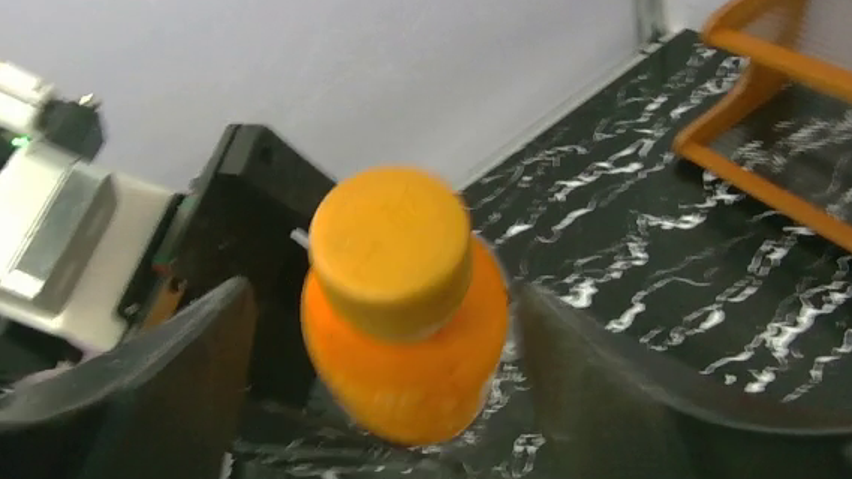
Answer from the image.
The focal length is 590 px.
**Across, is the small orange bottle bigger than 3 centimetres?**
yep

